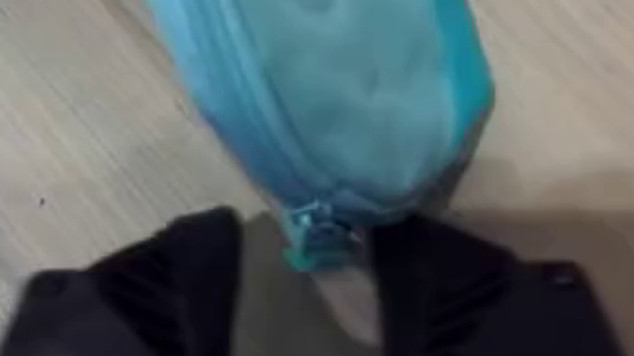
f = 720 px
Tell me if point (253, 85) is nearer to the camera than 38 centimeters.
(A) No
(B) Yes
B
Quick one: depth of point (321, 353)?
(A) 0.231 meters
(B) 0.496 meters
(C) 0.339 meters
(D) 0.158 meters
A
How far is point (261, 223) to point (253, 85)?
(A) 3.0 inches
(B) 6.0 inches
A
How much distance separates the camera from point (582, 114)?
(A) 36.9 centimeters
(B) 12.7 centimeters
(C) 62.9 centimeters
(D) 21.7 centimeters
D
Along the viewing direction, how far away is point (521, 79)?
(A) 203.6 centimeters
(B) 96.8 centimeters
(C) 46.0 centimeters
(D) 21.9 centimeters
D
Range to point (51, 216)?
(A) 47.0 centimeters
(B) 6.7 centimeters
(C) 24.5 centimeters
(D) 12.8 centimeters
C
